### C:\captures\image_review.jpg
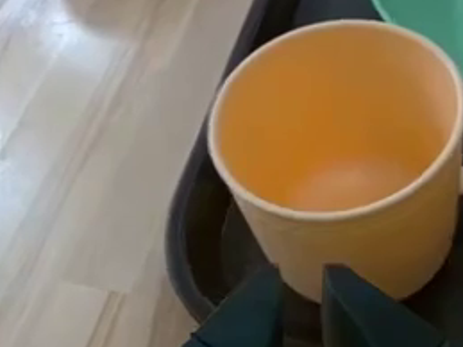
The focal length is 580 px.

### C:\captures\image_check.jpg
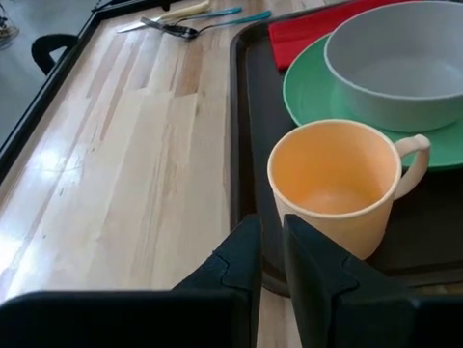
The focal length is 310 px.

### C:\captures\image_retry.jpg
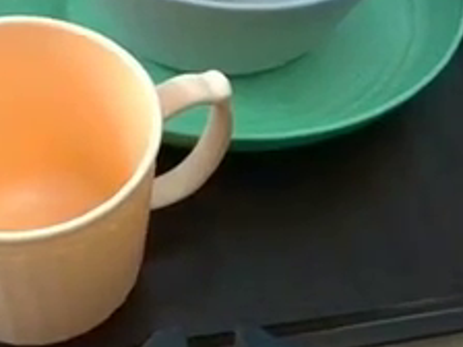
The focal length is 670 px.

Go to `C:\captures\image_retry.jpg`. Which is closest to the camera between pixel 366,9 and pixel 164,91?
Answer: Pixel 164,91.
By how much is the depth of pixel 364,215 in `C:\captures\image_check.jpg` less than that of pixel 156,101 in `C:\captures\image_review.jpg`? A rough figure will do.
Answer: 18 centimetres.
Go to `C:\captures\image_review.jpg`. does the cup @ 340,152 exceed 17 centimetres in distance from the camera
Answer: Yep.
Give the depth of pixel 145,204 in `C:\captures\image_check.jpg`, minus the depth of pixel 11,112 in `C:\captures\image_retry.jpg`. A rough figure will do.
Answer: 11 centimetres.
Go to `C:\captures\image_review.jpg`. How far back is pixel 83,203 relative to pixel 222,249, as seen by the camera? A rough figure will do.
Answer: Roughly 5 centimetres.
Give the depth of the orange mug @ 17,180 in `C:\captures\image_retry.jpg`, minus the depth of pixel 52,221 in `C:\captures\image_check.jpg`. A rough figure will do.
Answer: -12 centimetres.
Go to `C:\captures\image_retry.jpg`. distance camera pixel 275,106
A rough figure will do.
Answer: Roughly 32 centimetres.
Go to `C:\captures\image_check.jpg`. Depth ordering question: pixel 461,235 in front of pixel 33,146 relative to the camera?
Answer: Yep.
